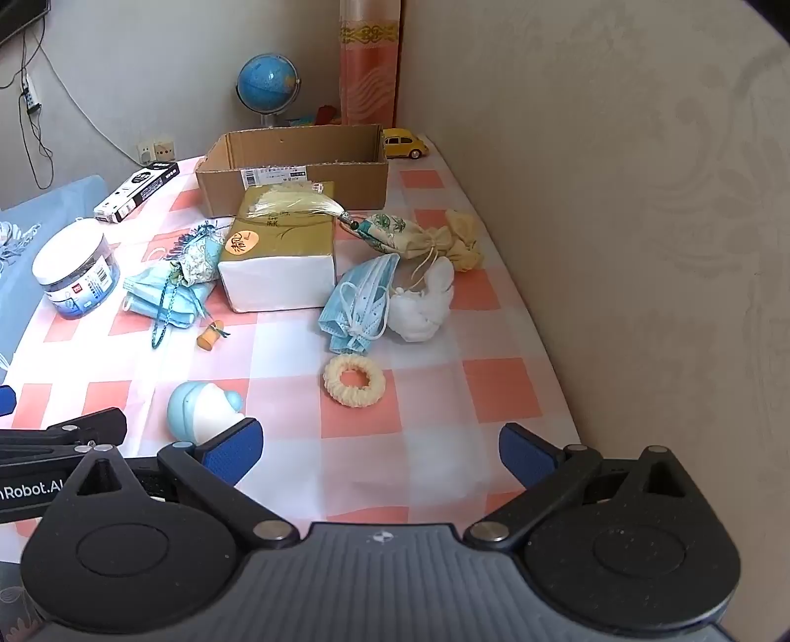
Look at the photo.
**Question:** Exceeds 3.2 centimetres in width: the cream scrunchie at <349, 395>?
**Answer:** Yes

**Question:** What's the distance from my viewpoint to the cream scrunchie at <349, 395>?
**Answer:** 25.2 centimetres

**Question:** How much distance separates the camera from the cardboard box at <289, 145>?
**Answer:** 46.4 centimetres

